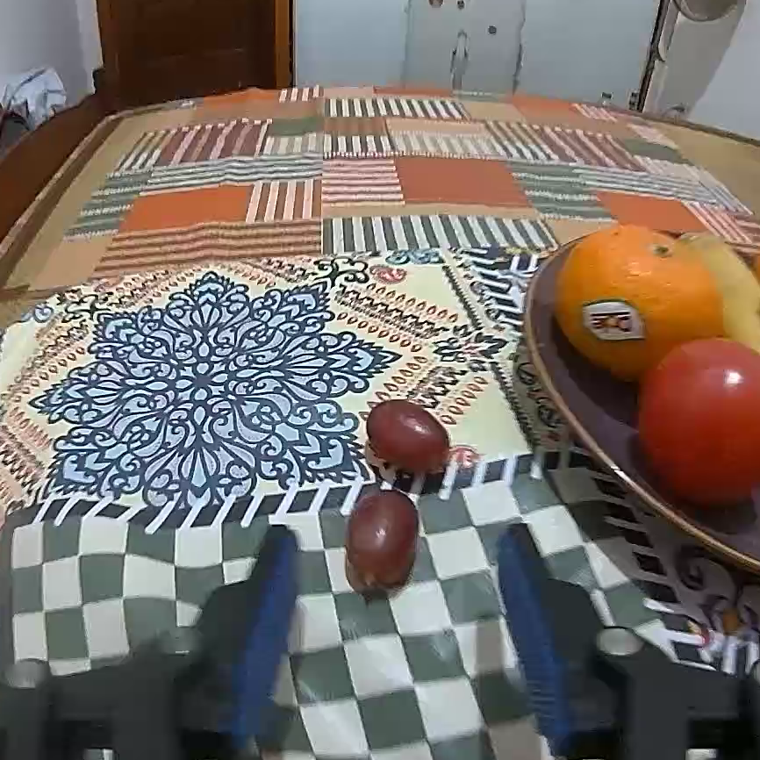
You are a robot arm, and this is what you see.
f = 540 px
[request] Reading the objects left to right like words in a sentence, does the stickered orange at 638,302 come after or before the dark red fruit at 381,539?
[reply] After.
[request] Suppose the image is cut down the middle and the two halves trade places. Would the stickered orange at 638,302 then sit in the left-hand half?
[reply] Yes.
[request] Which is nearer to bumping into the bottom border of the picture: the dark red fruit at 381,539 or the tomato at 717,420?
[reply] The dark red fruit.
